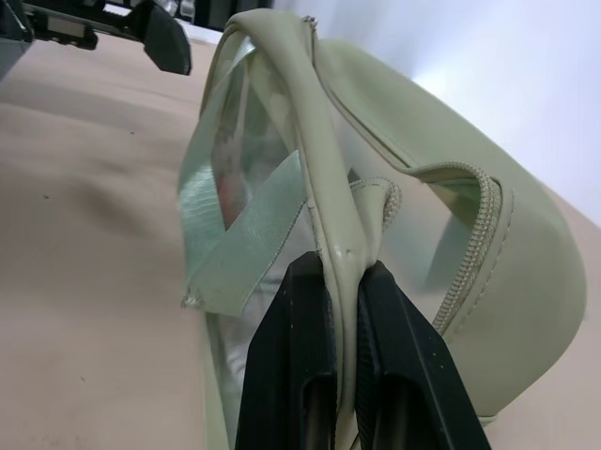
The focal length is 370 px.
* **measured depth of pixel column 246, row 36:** 6.7 in
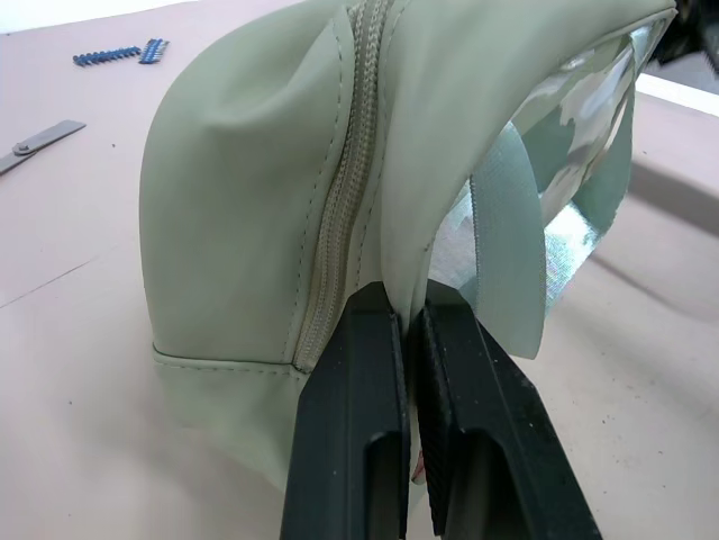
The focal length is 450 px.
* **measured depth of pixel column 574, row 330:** 9.5 in
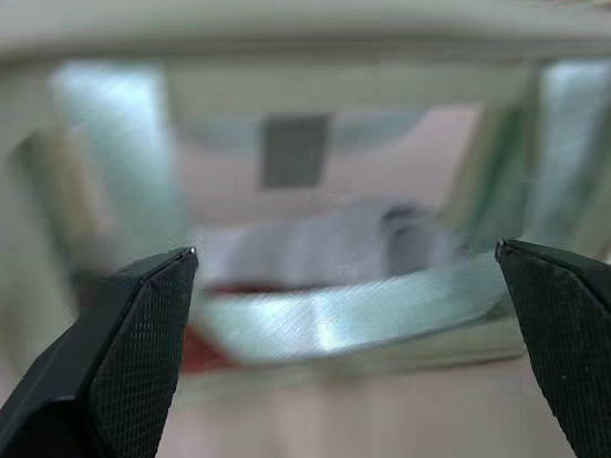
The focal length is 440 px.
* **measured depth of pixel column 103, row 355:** 2.4 in
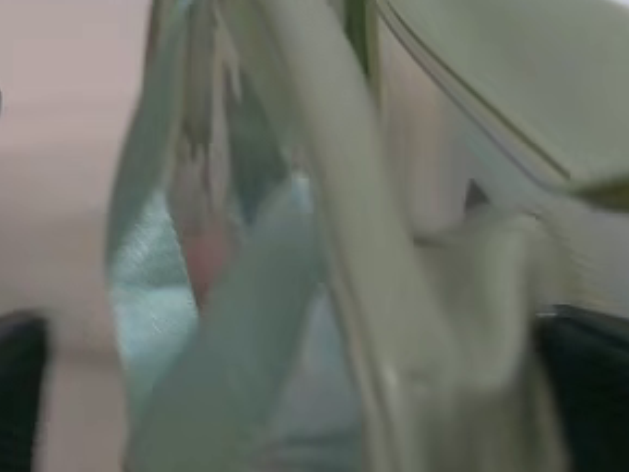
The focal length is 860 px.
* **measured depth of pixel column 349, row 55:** 5.1 in
